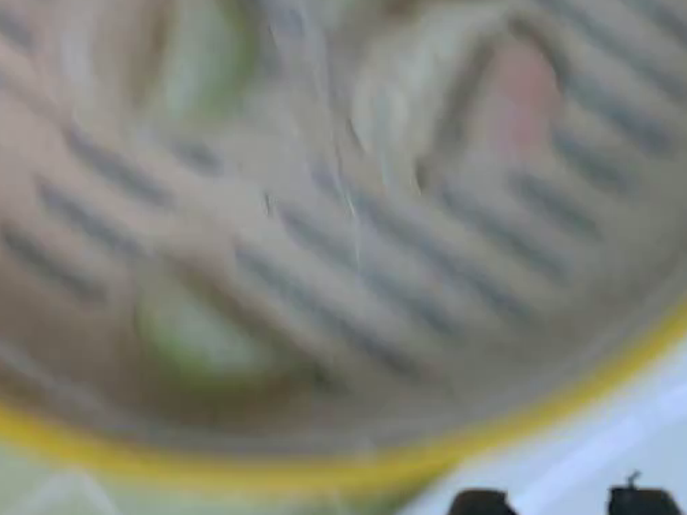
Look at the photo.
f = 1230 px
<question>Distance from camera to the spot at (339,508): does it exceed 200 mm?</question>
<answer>yep</answer>
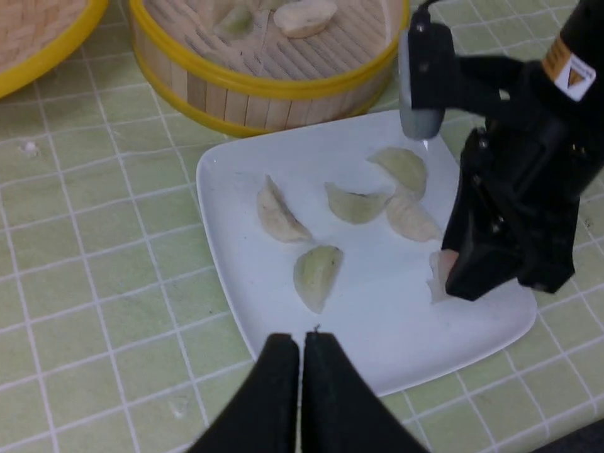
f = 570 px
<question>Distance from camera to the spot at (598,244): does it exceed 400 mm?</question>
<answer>yep</answer>
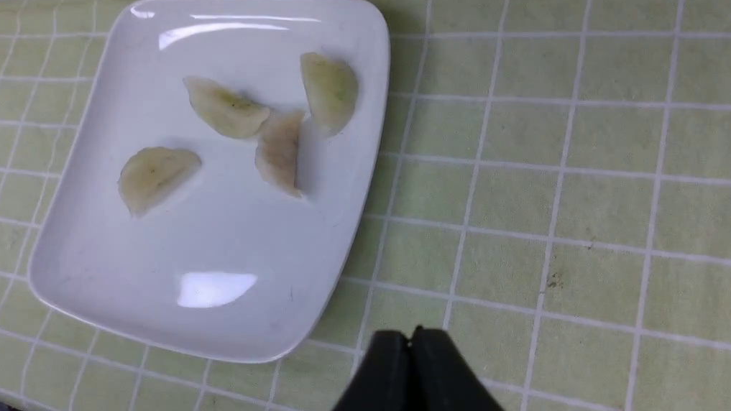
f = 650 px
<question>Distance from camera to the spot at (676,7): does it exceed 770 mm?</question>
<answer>nope</answer>
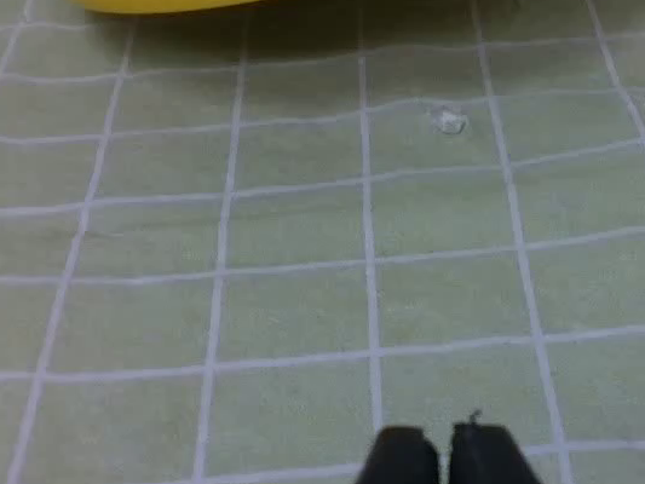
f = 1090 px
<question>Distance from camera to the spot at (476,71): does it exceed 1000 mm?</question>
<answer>nope</answer>
